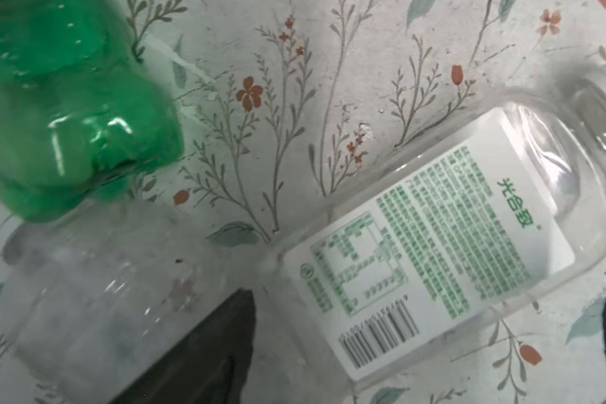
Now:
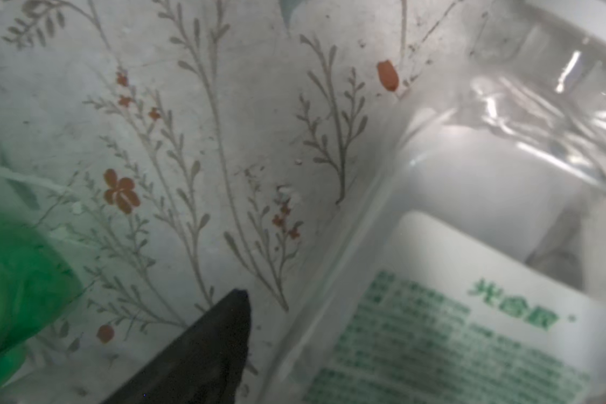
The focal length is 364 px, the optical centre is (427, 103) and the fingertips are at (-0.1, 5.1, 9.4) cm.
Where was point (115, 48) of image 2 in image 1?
[294, 3]
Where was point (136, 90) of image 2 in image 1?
[294, 32]
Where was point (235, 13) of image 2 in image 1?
[379, 9]
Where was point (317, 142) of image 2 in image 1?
[398, 102]
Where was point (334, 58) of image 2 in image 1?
[428, 54]
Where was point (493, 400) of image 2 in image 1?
[470, 265]
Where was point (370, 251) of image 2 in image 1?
[461, 133]
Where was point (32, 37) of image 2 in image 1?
out of view
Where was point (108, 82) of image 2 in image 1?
[279, 22]
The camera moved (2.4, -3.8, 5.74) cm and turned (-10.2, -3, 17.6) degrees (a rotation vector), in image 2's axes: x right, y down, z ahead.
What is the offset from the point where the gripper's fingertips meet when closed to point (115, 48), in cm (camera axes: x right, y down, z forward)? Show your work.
In image 1: (294, 3)
Lens distortion: small
With the camera's turn undone = (294, 3) rotated by (10.2, 3, -17.6) degrees = (273, -22)
Shift in x = 273 - 115 = 158 px
Pixels from centre = 273 - 427 = -154 px
Depth = (focal length * move right - pixels from centre * move ahead) / shift = (364 * 2.4 - (-154) * 5.74) / 158 = (873.6 - (-883.96)) / 158 = 1757.56 / 158 = 11.1 cm
Right of the camera = (x - centre x) * depth / focal length = (115 - 427) * 11.1 / 364 = -9.5 cm
Down from the camera = (y - centre y) * depth / focal length = (48 - 103) * 11.1 / 364 = -1.7 cm
Offset = (right, down, depth) - fingertips = (-9.5, -1.7, 11.1) - (-0.1, 5.1, 9.4) = (-9.4, -6.8, 1.7) cm
Between the fingers? no
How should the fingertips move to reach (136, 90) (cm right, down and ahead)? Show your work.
In image 1: (294, 32)
Lens distortion: small
With the camera's turn undone = (294, 32) rotated by (10.2, 3, -17.6) degrees = (285, 7)
Shift in x = 285 - 136 = 149 px
Pixels from centre = 285 - 427 = -142 px
Depth = (focal length * move right - pixels from centre * move ahead) / shift = (364 * 2.4 - (-142) * 5.74) / 149 = (873.6 - (-815.08)) / 149 = 1688.68 / 149 = 11.3 cm
Right of the camera = (x - centre x) * depth / focal length = (136 - 427) * 11.3 / 364 = -9.0 cm
Down from the camera = (y - centre y) * depth / focal length = (90 - 103) * 11.3 / 364 = -0.4 cm
Offset = (right, down, depth) - fingertips = (-9.0, -0.4, 11.3) - (-0.1, 5.1, 9.4) = (-8.9, -5.5, 1.9) cm
Between the fingers? no
